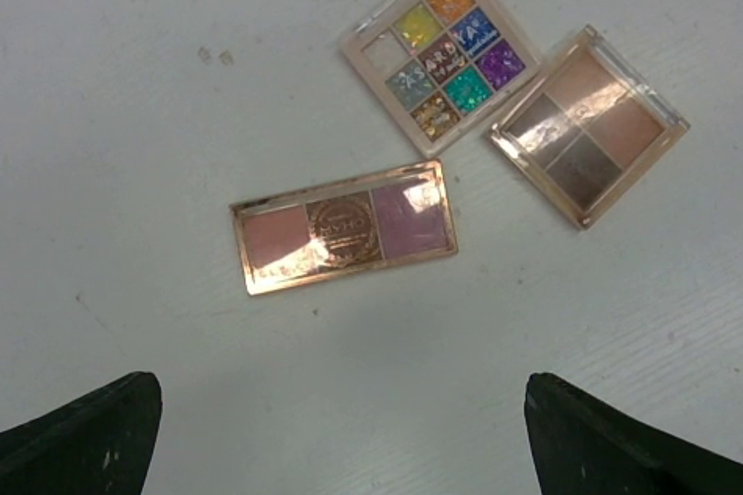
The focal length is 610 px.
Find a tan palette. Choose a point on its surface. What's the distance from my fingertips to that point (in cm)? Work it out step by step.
Where the fingertips would meet: at (340, 387), depth ≈ 14.9 cm
Tan palette: at (587, 127), depth ≈ 28.7 cm
Forward = object depth - fingertip depth = 28.7 - 14.9 = 13.8 cm
Right of the fingertips ≈ 11.1 cm
Down from the fingertips ≈ -10.7 cm
Total distance = sqrt(forward^2 + right^2 + down^2) = sqrt(13.8^2 + 11.1^2 + (-10.7)^2) = 20.7 cm
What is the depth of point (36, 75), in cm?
30.5
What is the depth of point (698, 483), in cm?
7.9
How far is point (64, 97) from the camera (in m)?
0.305
